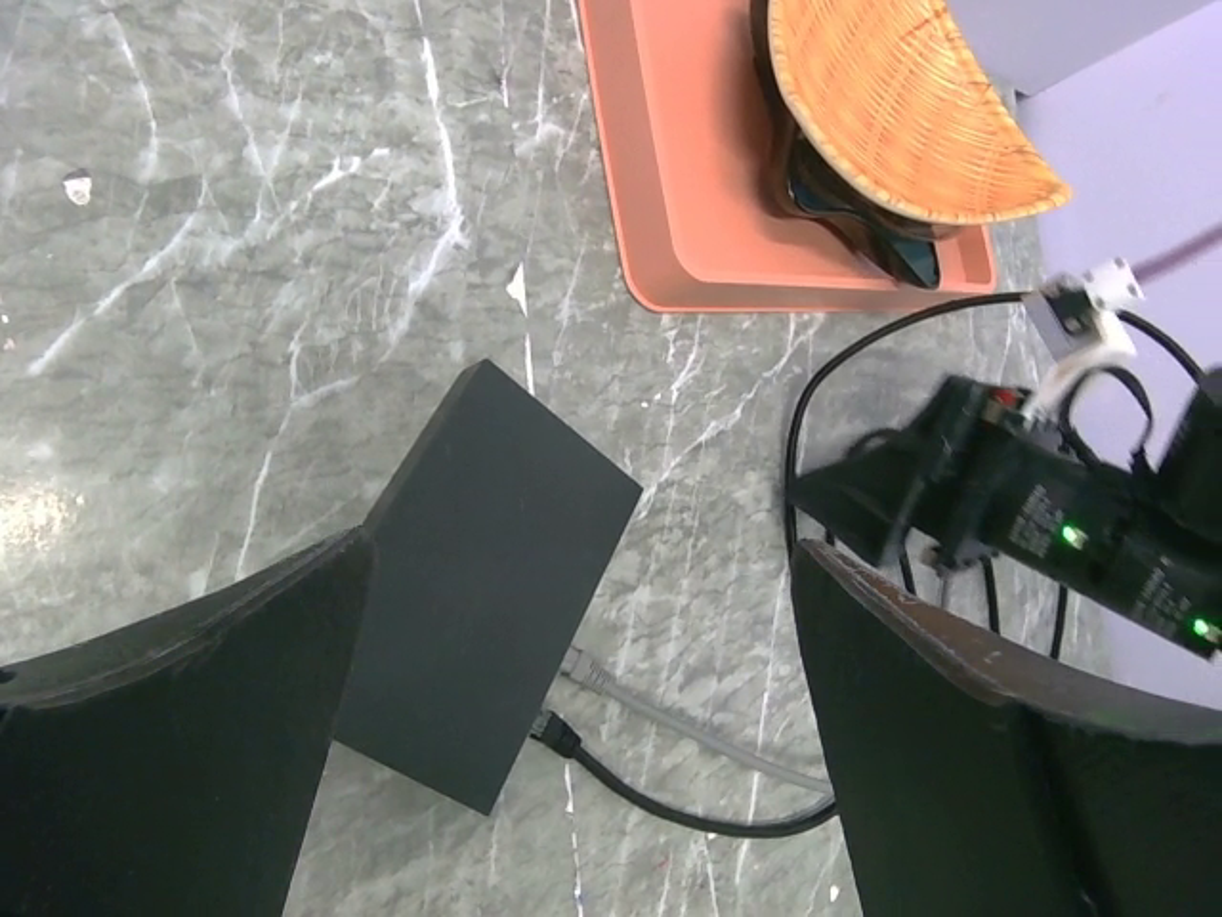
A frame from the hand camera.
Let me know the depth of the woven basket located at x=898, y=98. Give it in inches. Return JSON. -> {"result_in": 19.1}
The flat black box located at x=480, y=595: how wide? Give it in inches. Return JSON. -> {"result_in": 4.0}
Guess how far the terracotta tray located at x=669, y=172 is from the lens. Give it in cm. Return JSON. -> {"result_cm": 38.2}
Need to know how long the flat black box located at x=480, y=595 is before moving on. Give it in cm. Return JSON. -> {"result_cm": 15.5}
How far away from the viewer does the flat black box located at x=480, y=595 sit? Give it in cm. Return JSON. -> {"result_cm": 30.3}
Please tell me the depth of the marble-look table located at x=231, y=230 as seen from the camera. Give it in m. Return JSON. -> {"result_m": 0.290}
